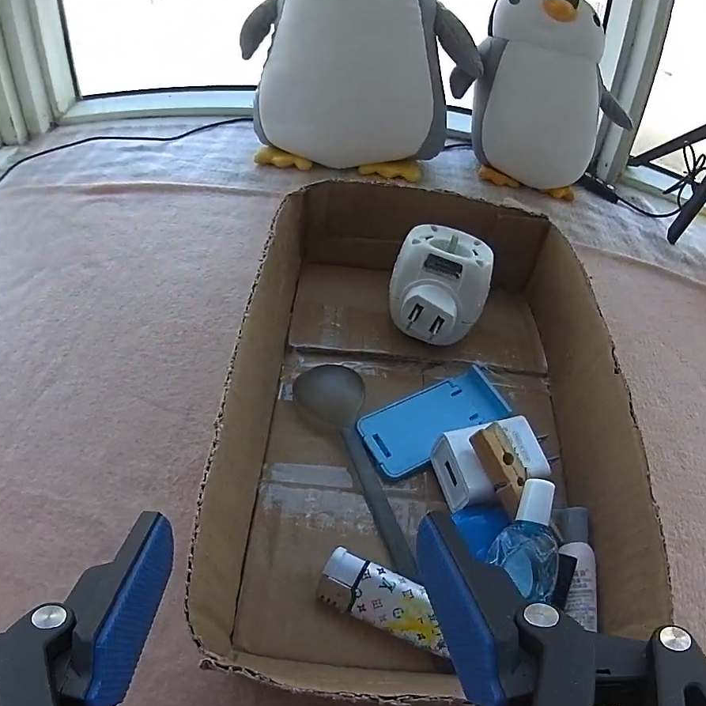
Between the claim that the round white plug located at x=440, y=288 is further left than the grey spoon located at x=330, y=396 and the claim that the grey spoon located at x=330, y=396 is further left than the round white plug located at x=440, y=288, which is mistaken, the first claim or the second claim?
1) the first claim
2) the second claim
1) the first claim
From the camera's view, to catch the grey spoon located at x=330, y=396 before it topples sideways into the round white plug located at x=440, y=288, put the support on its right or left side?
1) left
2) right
2) right
